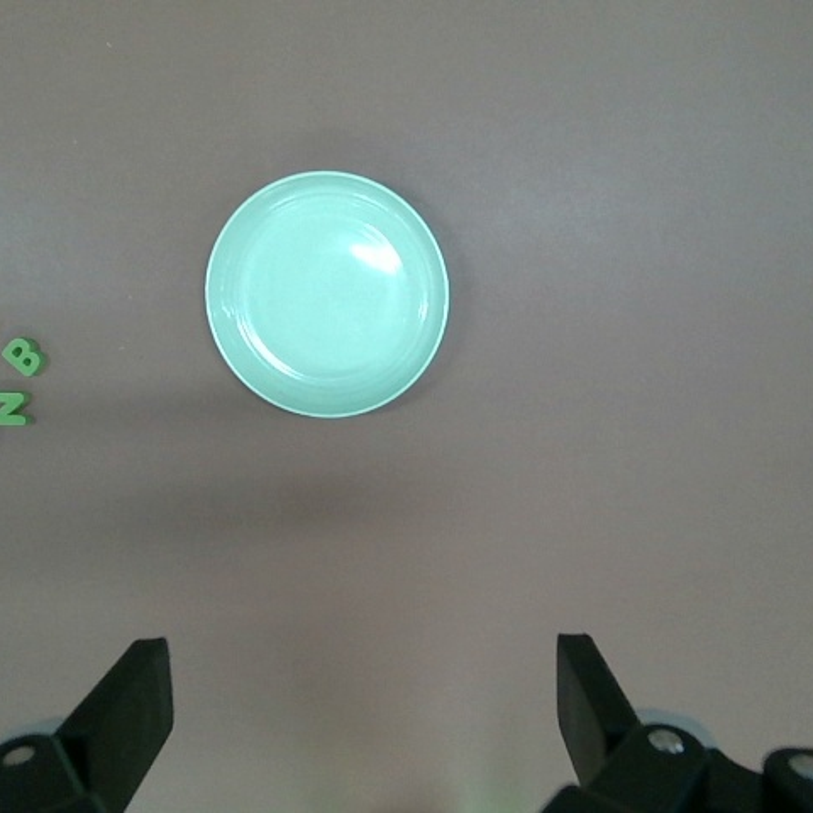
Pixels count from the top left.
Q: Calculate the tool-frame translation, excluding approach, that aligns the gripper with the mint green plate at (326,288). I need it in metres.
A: Left by 0.054 metres; up by 0.115 metres
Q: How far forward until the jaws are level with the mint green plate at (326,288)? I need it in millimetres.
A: About 405 millimetres
